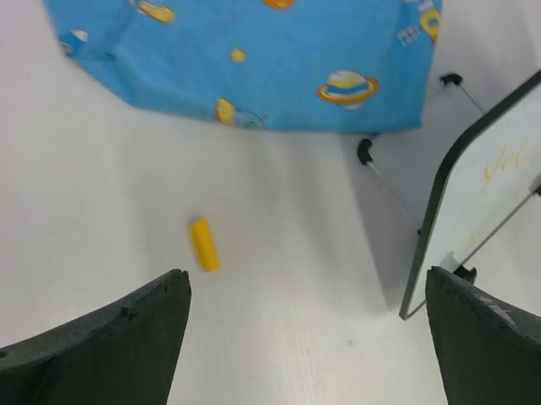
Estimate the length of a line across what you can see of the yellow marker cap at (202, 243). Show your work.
Real size: about 4.1 cm
Edges: (196, 221), (211, 271)
Apparent size = sqrt((211 - 196)^2 + (271 - 221)^2) = 52 px
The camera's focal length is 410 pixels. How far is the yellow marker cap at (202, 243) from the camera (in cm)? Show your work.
Depth = focal length * real size / apparent size = 410 * 4.1 / 52 = 32.3 cm
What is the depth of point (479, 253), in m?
0.420
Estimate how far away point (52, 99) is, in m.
0.301
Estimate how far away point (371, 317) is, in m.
0.366
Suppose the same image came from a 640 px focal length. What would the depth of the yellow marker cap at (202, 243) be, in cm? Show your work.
Depth = focal length * real size / apparent size = 640 * 4.1 / 52 = 50.5 cm
